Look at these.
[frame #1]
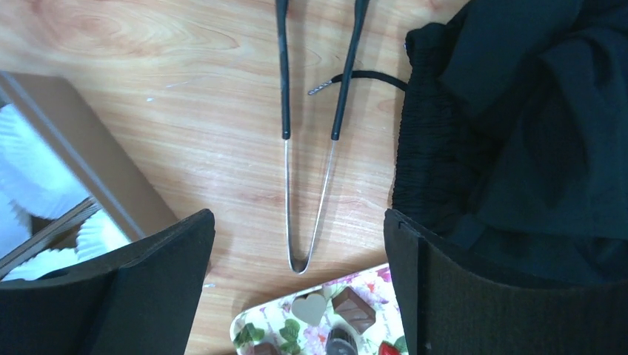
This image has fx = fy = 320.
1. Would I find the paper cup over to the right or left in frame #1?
Left
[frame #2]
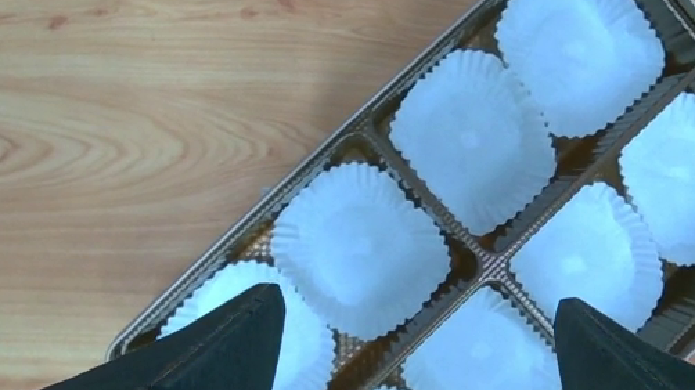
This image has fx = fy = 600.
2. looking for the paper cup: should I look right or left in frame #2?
Right
